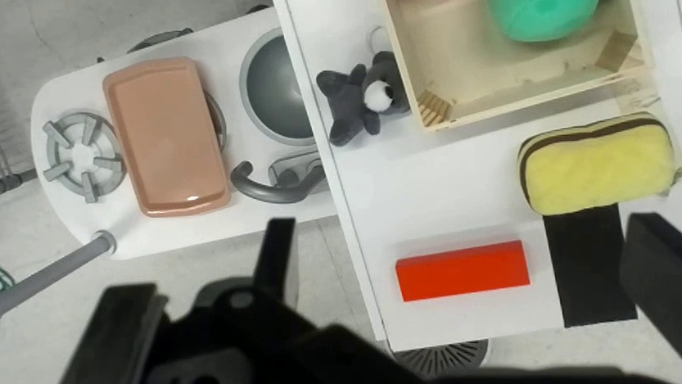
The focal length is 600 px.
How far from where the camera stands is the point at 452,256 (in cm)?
43.2

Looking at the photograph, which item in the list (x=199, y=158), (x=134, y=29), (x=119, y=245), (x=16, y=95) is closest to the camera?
(x=199, y=158)

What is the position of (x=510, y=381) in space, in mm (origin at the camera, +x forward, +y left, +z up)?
(94, -27, -30)

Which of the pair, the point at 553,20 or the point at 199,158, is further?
the point at 199,158

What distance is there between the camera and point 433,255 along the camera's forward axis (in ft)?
1.46

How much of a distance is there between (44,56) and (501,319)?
134.6 cm

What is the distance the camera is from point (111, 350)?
10.0cm

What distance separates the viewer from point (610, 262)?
415 millimetres

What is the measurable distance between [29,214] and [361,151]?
140.4 cm

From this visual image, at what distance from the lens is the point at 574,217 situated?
0.41 metres

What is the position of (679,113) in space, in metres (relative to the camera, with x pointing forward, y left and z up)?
(0.373, -0.213, 0.050)

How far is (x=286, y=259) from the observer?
13.2 centimetres

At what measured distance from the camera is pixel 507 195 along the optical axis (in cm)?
42.0

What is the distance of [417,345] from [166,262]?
1.19m

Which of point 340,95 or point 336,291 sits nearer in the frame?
point 340,95

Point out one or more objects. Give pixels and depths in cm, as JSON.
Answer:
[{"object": "grey plush animal", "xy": [348, 101], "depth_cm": 40.0}, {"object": "red block", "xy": [462, 273], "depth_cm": 42.8}, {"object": "pink tray", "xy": [168, 138], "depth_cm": 87.9}, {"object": "box", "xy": [458, 45], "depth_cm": 39.7}, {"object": "plush toy", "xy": [598, 168], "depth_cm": 35.2}]

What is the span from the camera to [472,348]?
1394 millimetres

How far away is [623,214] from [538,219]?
5.5 centimetres
